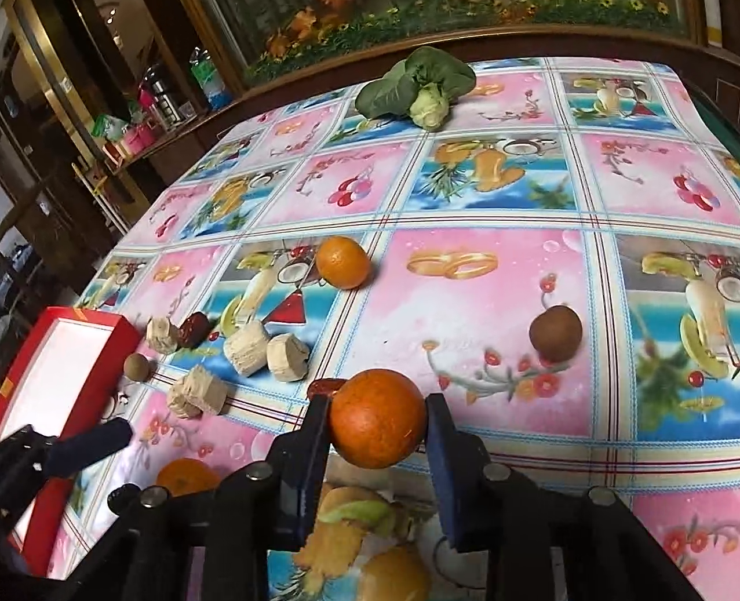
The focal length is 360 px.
- Relative to the point at <426, 366>, how far back does the point at <318, 348> sit? Give it in cm.
- around 3 cm
- From where this photo was taken, how far away is the point at <146, 377>? Give it in cm.
- around 23 cm
- Quick one: depth of the point at <635, 97>? Give it in cm.
- around 27 cm
- i need the depth for the point at <303, 77>
Give it in cm.
- around 112 cm
- Along the viewing direction, how far away is the point at <623, 288>? Give it in cm.
- around 15 cm
- Looking at this photo, what's the depth of the point at <131, 260>? Give it in cm.
- around 40 cm
